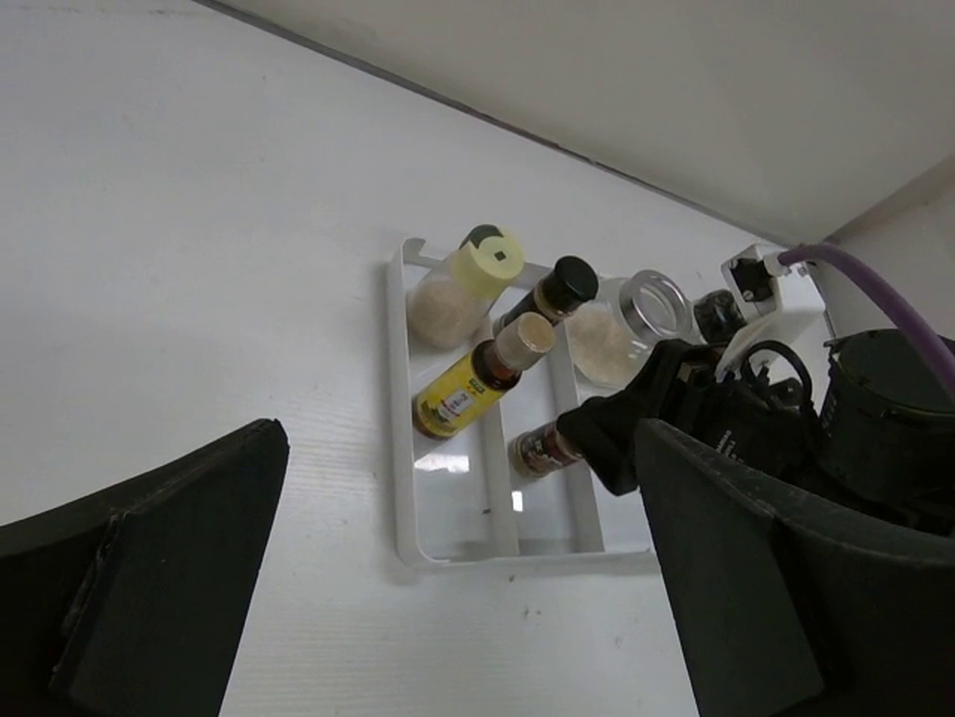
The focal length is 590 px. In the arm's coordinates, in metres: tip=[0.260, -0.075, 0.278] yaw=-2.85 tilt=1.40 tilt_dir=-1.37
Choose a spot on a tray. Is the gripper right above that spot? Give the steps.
Tray: at (466, 511)
Spot straight below the gripper: (270, 577)
Gap right in the picture ≈ 0.135 m
Gap up in the picture ≈ 0.057 m
Picture right, in the arm's axes = (cos(yaw), sin(yaw)) = (cos(-2.85), sin(-2.85)) = (-0.958, -0.287)
Picture up, in the arm's axes = (-sin(yaw), cos(yaw)) = (0.287, -0.958)
Move = gap right · picture right + gap up · picture up = 0.135 · (-0.958, -0.287) + 0.057 · (0.287, -0.958) = (-0.113, -0.093) m
Target = tip + move = (0.260, -0.075) + (-0.113, -0.093) = (0.147, -0.168) m
Distance to move = √((-0.113)² + (-0.093)²) = 0.146 m
Lined up (within 0.02 m)? 0.146 ≥ 0.02, so no
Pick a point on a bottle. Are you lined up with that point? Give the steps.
Bottle: at (452, 402)
Spot straight below the gripper: (270, 577)
Gap right in the picture ≈ 0.095 m
Gap up in the picture ≈ 0.116 m
Picture right, in the arm's axes = (cos(yaw), sin(yaw)) = (cos(-2.85), sin(-2.85)) = (-0.958, -0.287)
Picture up, in the arm's axes = (-sin(yaw), cos(yaw)) = (0.287, -0.958)
Move = gap right · picture right + gap up · picture up = 0.095 · (-0.958, -0.287) + 0.116 · (0.287, -0.958) = (-0.058, -0.138) m
Target = tip + move = (0.260, -0.075) + (-0.058, -0.138) = (0.202, -0.213) m
Distance to move = √((-0.058)² + (-0.138)²) = 0.150 m
Lined up (within 0.02 m)? 0.150 ≥ 0.02, so no
